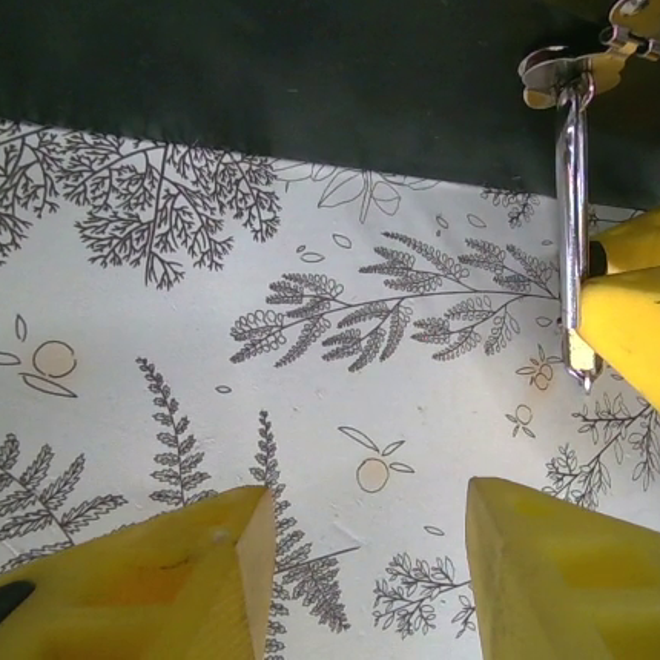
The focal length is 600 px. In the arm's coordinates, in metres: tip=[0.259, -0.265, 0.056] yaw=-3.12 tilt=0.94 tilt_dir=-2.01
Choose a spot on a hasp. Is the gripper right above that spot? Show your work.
Hasp: pixel (616, 46)
Spot straight below the gripper: (271, 512)
Error right in the picture ≈ 0.040 m
Error up in the picture ≈ 0.085 m
Picture right, in the arm's axes = (cos(yaw), sin(yaw)) = (cos(-3.12), sin(-3.12)) = (-1.000, -0.022)
Picture up, in the arm's axes = (-sin(yaw), cos(yaw)) = (0.022, -1.000)
Move = error right × picture right + error up × picture up = 0.040 × (-1.000, -0.022) + 0.085 × (0.022, -1.000) = (-0.038, -0.086) m
New position = tip + move = (0.259, -0.265) + (-0.038, -0.086) = (0.221, -0.351) m
Length of the move = √((-0.038)² + (-0.086)²) = 0.094 m
Lined up (within 0.02 m)? 0.094 ≥ 0.02, so no
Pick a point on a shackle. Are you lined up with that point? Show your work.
Shackle: pixel (573, 231)
Spot straight below the gripper: (271, 512)
Error right in the picture ≈ 0.059 m
Error up in the picture ≈ 0.064 m
Picture right, in the arm's axes = (cos(yaw), sin(yaw)) = (cos(-3.12), sin(-3.12)) = (-1.000, -0.022)
Picture up, in the arm's axes = (-sin(yaw), cos(yaw)) = (0.022, -1.000)
Move = error right × picture right + error up × picture up = 0.059 × (-1.000, -0.022) + 0.064 × (0.022, -1.000) = (-0.058, -0.065) m
New position = tip + move = (0.259, -0.265) + (-0.058, -0.065) = (0.201, -0.330) m
Length of the move = √((-0.058)² + (-0.065)²) = 0.087 m
Lined up (within 0.02 m)? 0.087 ≥ 0.02, so no
